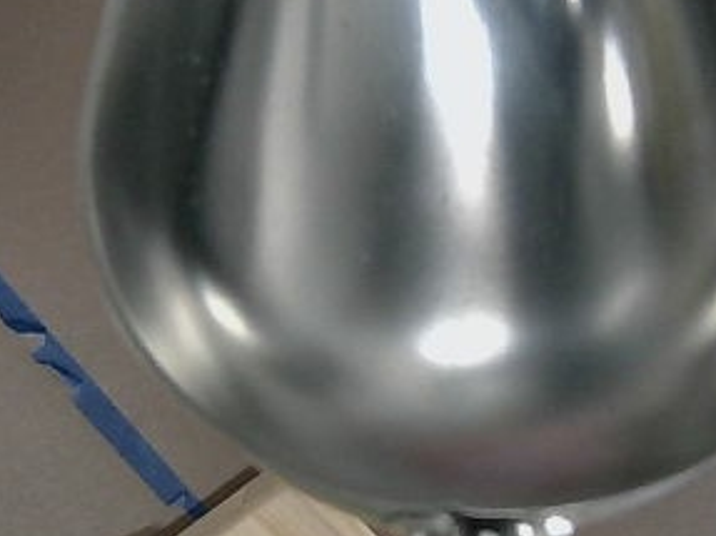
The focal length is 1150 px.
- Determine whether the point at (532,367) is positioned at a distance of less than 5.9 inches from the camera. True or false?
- true
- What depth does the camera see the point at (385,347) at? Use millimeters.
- 112 millimeters.
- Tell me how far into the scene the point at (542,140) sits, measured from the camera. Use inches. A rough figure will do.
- The camera is 4 inches from the point at (542,140).
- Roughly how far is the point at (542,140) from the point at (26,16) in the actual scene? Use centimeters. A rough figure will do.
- 25 centimeters
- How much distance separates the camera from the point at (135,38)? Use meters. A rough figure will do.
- Around 0.13 meters.
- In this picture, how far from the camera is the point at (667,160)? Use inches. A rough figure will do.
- That's 4 inches.
